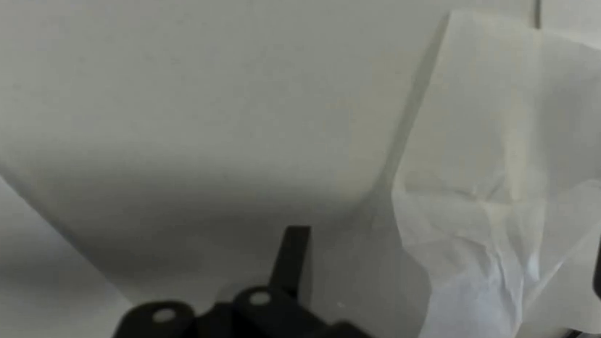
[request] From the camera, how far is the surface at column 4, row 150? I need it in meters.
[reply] 0.13 meters.
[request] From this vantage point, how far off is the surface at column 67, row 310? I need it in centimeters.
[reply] 16 centimeters.
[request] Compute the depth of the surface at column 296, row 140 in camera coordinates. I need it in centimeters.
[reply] 15 centimeters.
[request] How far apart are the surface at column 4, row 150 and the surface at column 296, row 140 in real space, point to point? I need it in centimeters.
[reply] 7 centimeters.
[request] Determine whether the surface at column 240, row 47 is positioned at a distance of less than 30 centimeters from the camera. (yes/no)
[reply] Yes.
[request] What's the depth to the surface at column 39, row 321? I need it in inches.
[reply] 6 inches.
